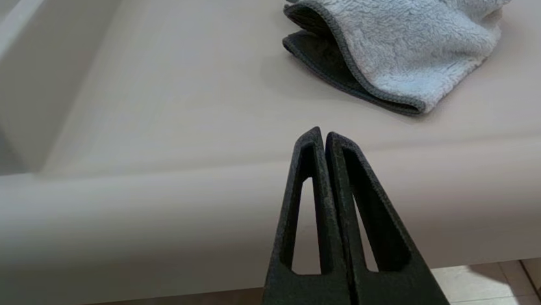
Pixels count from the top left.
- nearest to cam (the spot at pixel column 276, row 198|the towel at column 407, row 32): The spot at pixel column 276, row 198.
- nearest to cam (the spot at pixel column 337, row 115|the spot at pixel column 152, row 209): The spot at pixel column 152, row 209.
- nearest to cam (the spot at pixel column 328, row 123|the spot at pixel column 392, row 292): The spot at pixel column 392, row 292.
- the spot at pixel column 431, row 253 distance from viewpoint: 0.220 m.
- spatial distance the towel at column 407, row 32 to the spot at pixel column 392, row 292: 0.199 m.
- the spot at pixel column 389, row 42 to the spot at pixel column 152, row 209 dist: 0.160 m.
